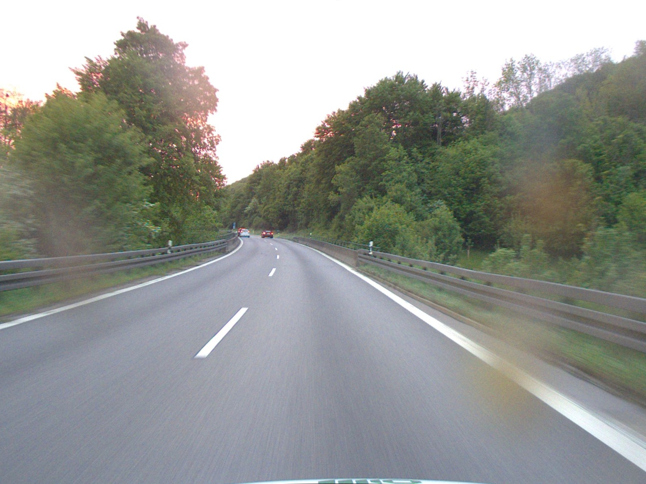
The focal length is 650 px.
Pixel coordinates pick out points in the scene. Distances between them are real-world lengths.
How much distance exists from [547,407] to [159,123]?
48.1m

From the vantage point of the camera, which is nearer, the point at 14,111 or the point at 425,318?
the point at 425,318

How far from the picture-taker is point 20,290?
14.4 meters

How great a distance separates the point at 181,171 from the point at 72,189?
25.9m

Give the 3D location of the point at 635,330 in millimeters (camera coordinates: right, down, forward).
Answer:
(3475, 938, 7194)

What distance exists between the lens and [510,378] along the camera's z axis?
7407 mm

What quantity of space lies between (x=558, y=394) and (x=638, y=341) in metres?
1.20

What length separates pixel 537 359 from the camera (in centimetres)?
873

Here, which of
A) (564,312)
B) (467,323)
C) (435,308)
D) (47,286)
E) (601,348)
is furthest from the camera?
(47,286)

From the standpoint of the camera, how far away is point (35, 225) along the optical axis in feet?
80.1

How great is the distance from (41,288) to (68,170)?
10829 millimetres

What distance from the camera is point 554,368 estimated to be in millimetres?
8049

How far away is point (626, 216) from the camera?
56489mm

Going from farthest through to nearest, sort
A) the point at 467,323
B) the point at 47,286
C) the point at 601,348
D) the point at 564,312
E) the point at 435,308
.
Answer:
the point at 47,286
the point at 435,308
the point at 467,323
the point at 564,312
the point at 601,348

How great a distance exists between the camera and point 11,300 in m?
13.4

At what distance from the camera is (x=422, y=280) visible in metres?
19.8

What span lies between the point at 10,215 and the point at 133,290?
29.1 ft

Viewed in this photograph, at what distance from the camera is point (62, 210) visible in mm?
25460

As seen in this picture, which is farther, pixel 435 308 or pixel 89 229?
pixel 89 229

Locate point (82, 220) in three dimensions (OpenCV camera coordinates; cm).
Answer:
(-933, -79, 2551)

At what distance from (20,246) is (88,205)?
4.96 meters

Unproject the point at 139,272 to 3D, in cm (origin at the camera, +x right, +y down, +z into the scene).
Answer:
(-694, 109, 2477)

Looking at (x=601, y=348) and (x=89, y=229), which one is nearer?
(x=601, y=348)
